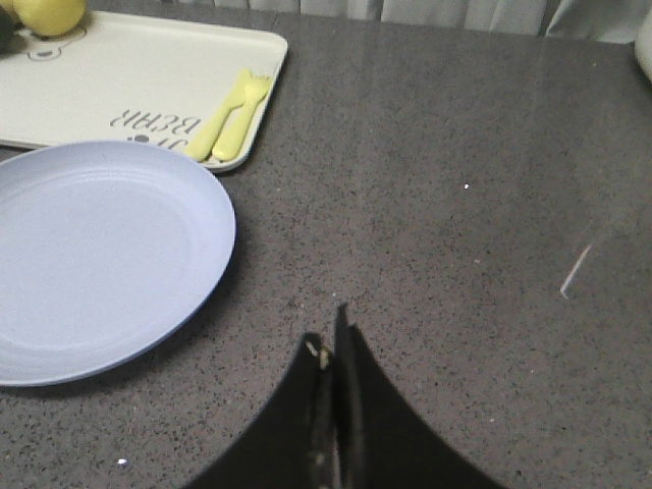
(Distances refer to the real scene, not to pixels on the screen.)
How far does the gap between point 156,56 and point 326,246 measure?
33.9 centimetres

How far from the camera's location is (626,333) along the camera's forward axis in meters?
0.367

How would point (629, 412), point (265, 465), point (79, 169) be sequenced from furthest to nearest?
point (79, 169)
point (629, 412)
point (265, 465)

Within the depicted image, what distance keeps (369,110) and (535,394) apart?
1.084 feet

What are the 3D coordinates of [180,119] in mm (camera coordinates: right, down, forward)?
(-142, -113, 504)

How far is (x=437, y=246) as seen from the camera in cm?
41.4

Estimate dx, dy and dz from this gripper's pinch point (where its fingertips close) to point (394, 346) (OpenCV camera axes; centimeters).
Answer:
(4.7, 4.7, 23.2)

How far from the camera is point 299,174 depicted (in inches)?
18.28

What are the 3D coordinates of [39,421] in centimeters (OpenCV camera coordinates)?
(-16.9, 11.3, 30.2)

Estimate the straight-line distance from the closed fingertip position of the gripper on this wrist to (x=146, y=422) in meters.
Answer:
0.233

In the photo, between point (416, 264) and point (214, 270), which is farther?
point (416, 264)

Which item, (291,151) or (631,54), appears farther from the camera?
(631,54)

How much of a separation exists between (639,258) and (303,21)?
49.3 cm

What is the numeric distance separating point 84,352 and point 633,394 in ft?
1.182

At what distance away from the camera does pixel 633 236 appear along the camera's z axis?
0.434m

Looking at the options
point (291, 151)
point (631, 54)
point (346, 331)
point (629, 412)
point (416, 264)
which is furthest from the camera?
point (631, 54)

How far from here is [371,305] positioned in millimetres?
371

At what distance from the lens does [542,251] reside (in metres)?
0.417

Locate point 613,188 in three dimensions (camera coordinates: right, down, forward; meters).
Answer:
(0.274, -0.041, 0.476)

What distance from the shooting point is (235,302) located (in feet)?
1.204

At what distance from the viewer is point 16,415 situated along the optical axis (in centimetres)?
30.4

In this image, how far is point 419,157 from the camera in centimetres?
49.2

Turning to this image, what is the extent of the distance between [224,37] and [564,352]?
511 mm

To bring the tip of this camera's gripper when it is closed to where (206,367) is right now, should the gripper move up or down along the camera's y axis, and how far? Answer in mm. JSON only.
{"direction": "down", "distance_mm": 57}

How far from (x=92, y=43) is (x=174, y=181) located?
0.286 m

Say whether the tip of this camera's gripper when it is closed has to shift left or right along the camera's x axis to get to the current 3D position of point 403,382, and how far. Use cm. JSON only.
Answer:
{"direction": "right", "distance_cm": 5.0}

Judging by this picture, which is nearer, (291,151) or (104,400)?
(104,400)
